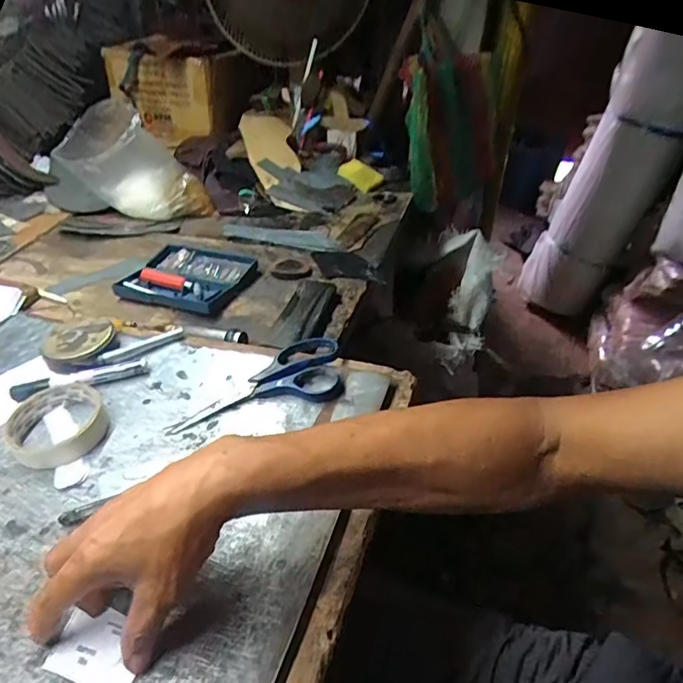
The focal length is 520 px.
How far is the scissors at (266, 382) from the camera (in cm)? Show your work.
Opposite edges: (165, 428), (345, 389)
Real span across the line of sight ≈ 17.9 cm
Apparent span = √((345 − 165)² + (428 − 389)²) = 184 px
Depth = focal length × real span / apparent span = 520 × 17.9 / 184 = 50.6 cm
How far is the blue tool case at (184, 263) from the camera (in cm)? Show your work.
Opposite edges: (113, 289), (257, 261)
Real span across the line of sight ≈ 20.6 cm
Apparent span = √((257 − 113)² + (289 − 261)²) = 147 px
Depth = focal length × real span / apparent span = 520 × 20.6 / 147 = 72.9 cm
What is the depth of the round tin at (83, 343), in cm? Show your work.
Opposite edges: (45, 361), (112, 322)
Real span across the line of sight ≈ 8.5 cm
Apparent span = √((112 − 45)² + (361 − 322)²) = 78 px
Depth = focal length × real span / apparent span = 520 × 8.5 / 78 = 56.7 cm
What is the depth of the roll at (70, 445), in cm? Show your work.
Opposite edges: (8, 447), (105, 405)
Real span across the line of sight ≈ 9.9 cm
Apparent span = √((105 − 8)² + (447 − 405)²) = 106 px
Depth = focal length × real span / apparent span = 520 × 9.9 / 106 = 48.6 cm
